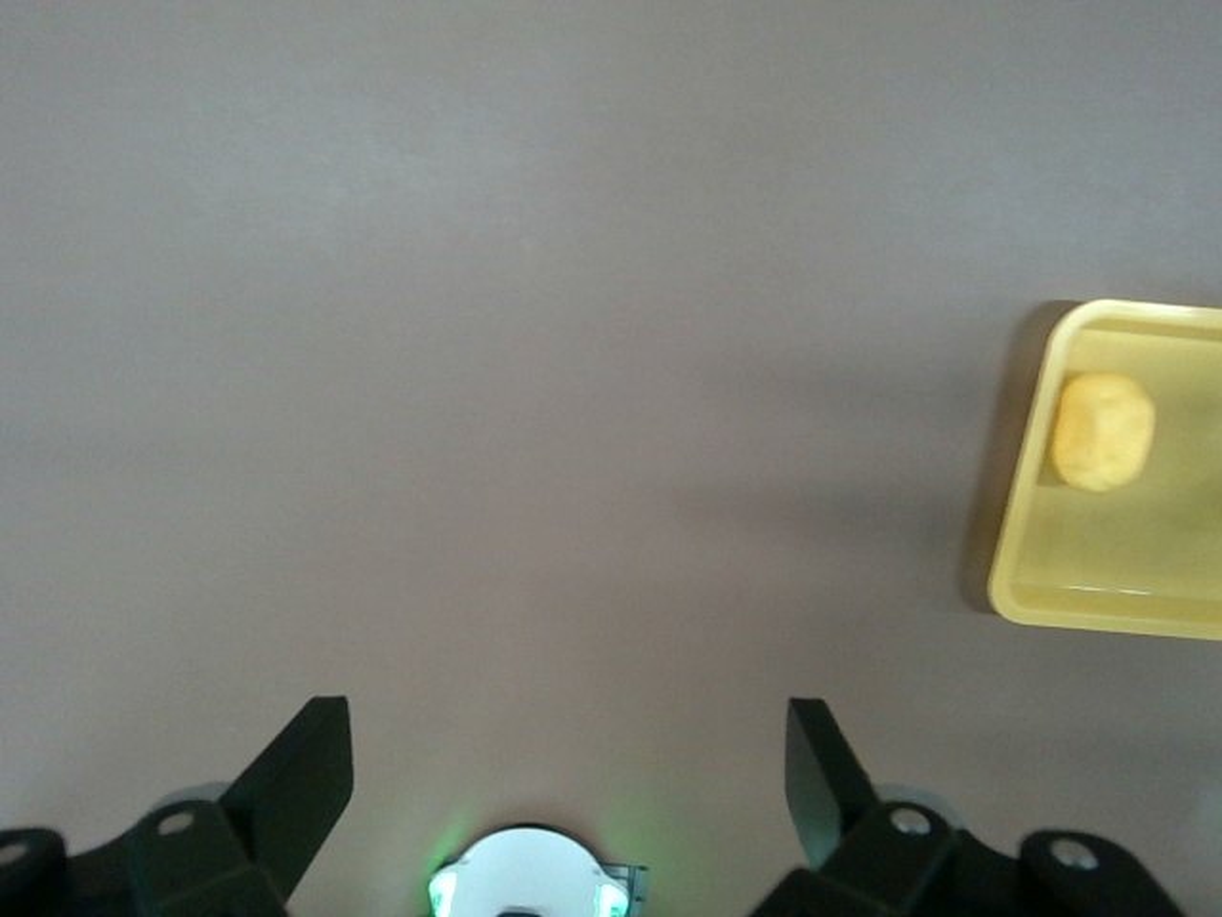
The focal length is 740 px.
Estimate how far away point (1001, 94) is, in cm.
51.4
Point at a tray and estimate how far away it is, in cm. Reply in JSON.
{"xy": [1012, 572], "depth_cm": 59.7}
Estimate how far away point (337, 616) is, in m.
0.638
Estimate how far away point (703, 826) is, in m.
0.684
